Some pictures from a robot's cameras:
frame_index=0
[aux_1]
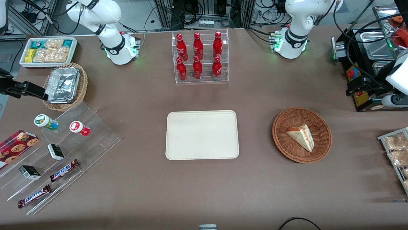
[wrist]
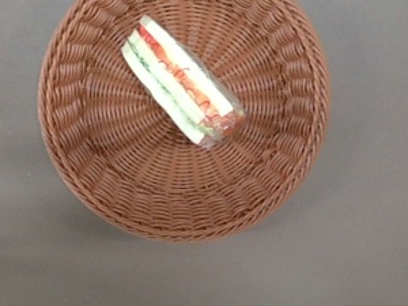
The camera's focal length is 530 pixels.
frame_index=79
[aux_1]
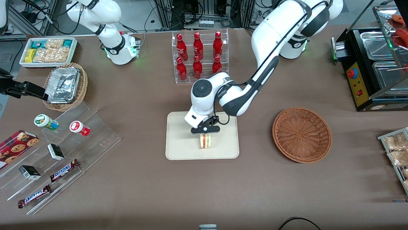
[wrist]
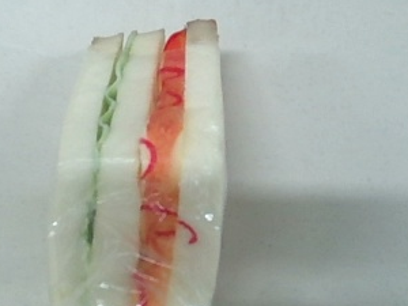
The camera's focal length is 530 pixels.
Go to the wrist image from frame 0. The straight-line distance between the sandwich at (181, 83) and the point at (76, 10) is 12.8 centimeters.
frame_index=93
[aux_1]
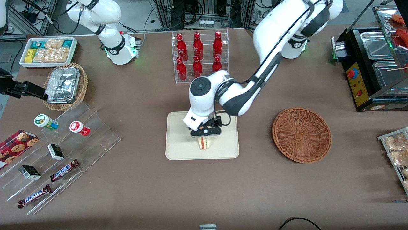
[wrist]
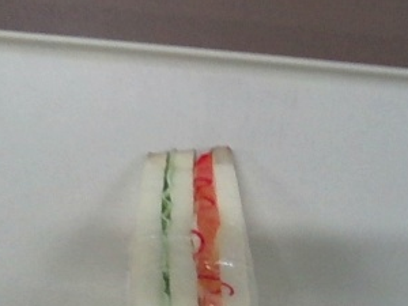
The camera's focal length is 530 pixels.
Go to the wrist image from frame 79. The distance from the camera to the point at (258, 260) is 23.5 centimeters.
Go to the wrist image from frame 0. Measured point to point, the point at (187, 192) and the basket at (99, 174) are 10.0 centimeters apart.
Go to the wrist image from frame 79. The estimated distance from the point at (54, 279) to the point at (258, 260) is 12.5 centimeters.
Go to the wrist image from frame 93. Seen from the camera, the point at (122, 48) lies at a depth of 28.3 centimeters.
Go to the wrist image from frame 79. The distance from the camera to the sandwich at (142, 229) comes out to 12.6 centimeters.
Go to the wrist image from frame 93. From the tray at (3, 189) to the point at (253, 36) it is 16.0 centimeters.
